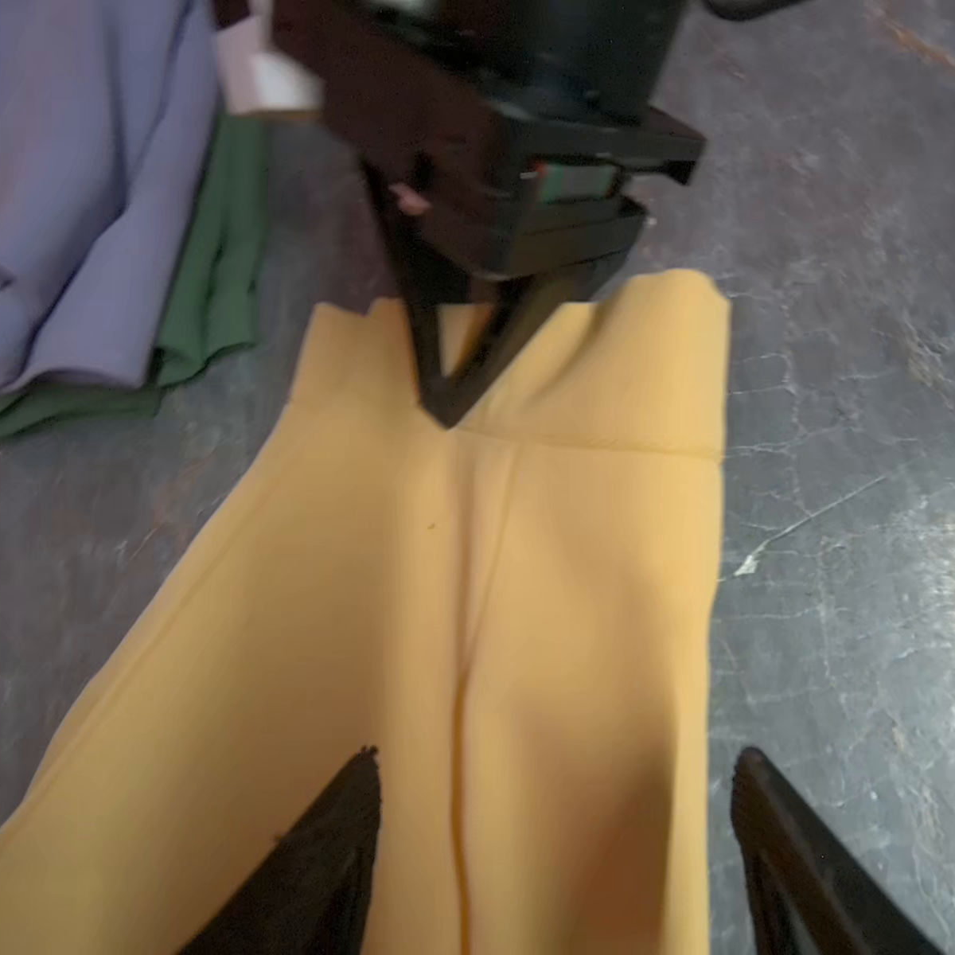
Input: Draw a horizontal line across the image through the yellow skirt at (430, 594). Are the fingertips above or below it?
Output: Below
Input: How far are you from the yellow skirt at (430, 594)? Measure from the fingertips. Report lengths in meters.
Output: About 0.090 metres
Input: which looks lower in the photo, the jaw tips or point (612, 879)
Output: Point (612, 879)
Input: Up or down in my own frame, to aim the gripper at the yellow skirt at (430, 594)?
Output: Down
